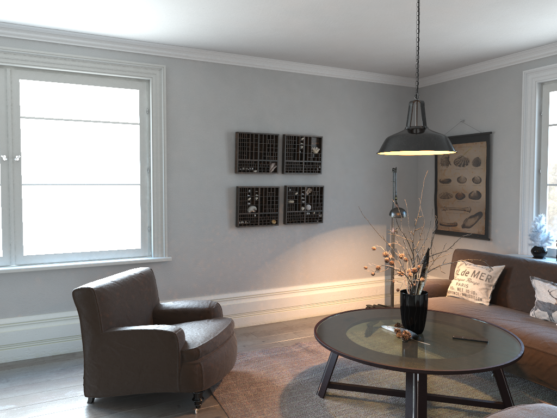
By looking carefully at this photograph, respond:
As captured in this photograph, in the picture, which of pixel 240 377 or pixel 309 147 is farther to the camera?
pixel 309 147

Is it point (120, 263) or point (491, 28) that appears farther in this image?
point (120, 263)

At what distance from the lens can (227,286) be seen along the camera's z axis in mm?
4883

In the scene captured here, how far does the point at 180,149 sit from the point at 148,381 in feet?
7.42

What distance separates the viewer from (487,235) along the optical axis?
507 centimetres

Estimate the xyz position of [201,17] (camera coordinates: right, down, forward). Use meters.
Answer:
(-0.59, -1.44, 3.69)

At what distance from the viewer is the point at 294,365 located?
3.84 m

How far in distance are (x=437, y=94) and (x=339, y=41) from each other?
1.94 meters

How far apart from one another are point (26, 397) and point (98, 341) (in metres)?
0.72

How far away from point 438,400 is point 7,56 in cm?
412

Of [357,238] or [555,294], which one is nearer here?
[555,294]

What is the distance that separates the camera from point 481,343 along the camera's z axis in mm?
2960

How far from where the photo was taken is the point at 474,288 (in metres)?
4.23

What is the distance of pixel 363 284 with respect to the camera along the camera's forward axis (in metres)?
5.65

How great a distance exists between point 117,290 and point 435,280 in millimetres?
2912

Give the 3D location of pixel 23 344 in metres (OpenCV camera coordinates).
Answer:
(-2.13, 1.16, 4.02)

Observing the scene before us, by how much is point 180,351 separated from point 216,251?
6.04 ft

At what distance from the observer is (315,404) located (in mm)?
3188

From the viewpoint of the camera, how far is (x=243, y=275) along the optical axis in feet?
16.3

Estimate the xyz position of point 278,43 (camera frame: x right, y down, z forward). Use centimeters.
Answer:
(0, -147, 439)

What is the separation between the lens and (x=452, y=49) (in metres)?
4.58

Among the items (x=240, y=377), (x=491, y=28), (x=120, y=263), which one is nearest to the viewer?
(x=240, y=377)

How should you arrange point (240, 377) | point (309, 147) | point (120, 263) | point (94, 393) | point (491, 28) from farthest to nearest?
point (309, 147) > point (120, 263) > point (491, 28) > point (240, 377) > point (94, 393)
